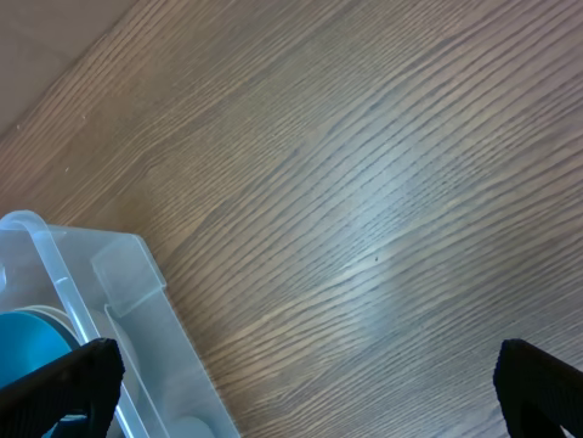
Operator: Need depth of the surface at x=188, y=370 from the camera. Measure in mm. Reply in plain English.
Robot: Roughly 419 mm.
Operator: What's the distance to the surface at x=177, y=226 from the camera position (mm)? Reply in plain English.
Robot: Around 427 mm.
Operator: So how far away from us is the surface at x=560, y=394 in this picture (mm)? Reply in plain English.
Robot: Looks like 69 mm.
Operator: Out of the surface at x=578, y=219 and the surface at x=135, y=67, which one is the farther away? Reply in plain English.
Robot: That would be the surface at x=135, y=67.
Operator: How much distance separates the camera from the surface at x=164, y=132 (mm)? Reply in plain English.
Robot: Maybe 434 mm.
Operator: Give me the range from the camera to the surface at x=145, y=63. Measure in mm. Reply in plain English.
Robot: Its depth is about 444 mm.
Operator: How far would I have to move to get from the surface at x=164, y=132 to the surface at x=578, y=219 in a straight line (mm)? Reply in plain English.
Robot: Around 403 mm.
